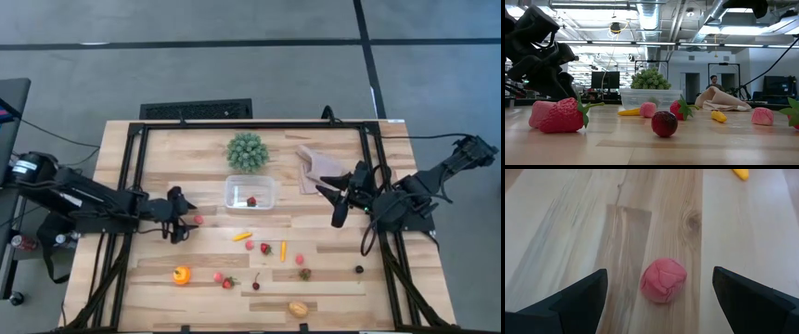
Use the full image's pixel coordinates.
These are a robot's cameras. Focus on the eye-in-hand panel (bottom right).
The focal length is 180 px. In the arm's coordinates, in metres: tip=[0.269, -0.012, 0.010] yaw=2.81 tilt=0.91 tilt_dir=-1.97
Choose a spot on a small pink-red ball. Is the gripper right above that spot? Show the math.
Small pink-red ball: pixel (663, 279)
Spot straight below the gripper: (659, 275)
Offset right in the picture ≈ 0.002 m
Offset up in the picture ≈ -0.003 m
Picture right, in the arm's axes = (cos(yaw), sin(yaw)) = (cos(2.81), sin(2.81)) = (-0.946, 0.326)
Picture up, in the arm's axes = (-sin(yaw), cos(yaw)) = (-0.326, -0.946)
Move = offset right * picture right + offset up * picture up = 0.002 * (-0.946, 0.326) + (-0.003) * (-0.326, -0.946) = (-0.001, 0.003) m
Goal = tip + move = (0.269, -0.012) + (-0.001, 0.003) = (0.268, -0.009) m
Distance to move = sqrt((-0.001)^2 + 0.003^2) = 0.003 m
Lined up (within 0.02 m)? 0.003 < 0.02, so yes
